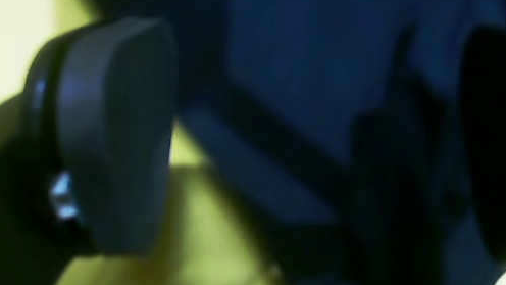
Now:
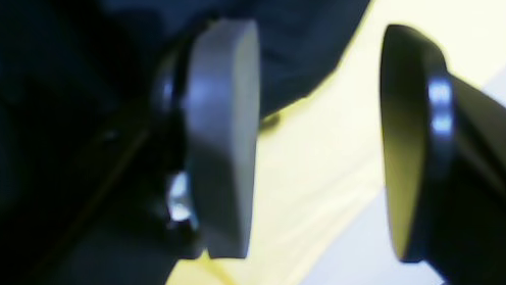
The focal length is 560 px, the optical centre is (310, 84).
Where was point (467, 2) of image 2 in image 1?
out of view
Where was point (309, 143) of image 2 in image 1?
out of view
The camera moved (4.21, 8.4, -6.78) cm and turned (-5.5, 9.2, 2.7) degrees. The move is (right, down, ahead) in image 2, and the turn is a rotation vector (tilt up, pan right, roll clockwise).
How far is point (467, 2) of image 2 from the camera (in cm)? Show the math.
Same point in image 1: out of view, so can't triangulate
Estimated depth ≈ 36.0 cm
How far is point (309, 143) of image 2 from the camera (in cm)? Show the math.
Same point in image 1: out of view, so can't triangulate
Estimated depth ≈ 34.5 cm
